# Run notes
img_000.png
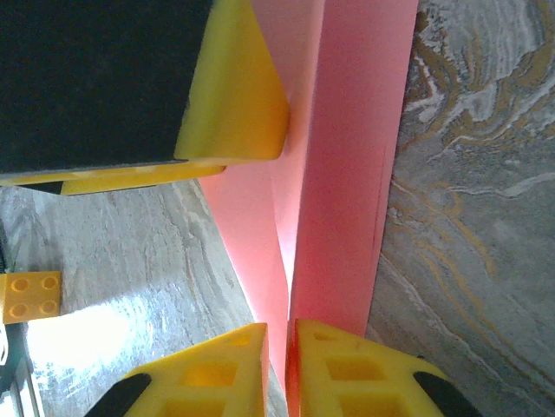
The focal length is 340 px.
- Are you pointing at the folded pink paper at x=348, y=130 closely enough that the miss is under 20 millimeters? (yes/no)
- No
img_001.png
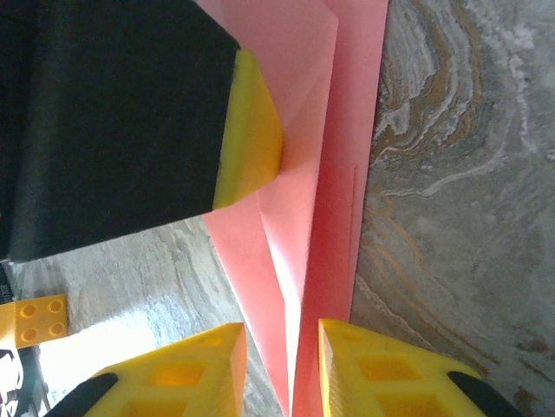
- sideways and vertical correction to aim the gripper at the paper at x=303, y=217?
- The offset is 7 millimeters to the right and 22 millimeters up.
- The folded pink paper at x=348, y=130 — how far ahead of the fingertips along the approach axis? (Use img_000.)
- Close to 27 millimeters.
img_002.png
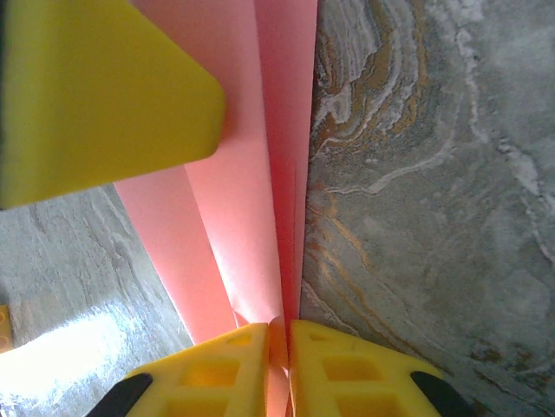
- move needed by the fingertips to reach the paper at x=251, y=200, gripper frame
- Looks like 8 millimeters to the left, 36 millimeters up and 12 millimeters forward.
